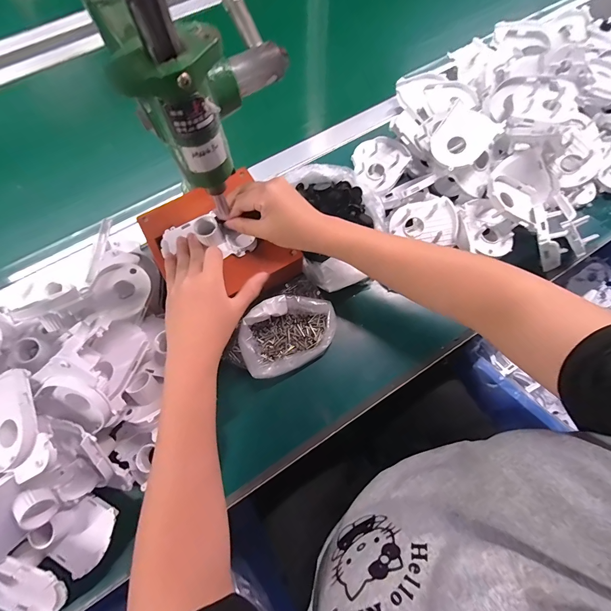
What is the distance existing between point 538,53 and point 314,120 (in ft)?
2.187

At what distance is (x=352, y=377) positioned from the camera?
388 mm

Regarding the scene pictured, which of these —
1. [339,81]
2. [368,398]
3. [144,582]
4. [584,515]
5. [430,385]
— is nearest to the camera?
[584,515]

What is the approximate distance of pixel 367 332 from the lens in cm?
40.8

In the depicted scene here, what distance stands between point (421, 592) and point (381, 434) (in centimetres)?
32.6

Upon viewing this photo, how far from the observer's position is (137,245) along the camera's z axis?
1.323 ft

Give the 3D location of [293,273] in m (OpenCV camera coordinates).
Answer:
(-0.015, -0.040, 0.405)

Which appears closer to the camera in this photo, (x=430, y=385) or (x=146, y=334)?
(x=146, y=334)

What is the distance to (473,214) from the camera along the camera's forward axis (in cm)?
42.7

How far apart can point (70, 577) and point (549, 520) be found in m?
0.424

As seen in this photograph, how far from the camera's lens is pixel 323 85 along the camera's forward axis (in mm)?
946

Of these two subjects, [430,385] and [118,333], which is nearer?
[118,333]

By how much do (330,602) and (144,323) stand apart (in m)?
0.312

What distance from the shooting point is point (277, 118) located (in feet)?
3.450

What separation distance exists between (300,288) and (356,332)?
0.302 ft

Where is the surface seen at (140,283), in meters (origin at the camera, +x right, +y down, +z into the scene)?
(-0.197, -0.026, 0.380)

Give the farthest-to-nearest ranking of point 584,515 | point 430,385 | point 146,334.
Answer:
point 430,385, point 146,334, point 584,515

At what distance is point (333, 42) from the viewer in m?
0.848

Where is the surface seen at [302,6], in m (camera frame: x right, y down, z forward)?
(-0.008, -0.753, 0.803)

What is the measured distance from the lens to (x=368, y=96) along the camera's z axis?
93.6cm

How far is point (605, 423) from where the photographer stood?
0.227m
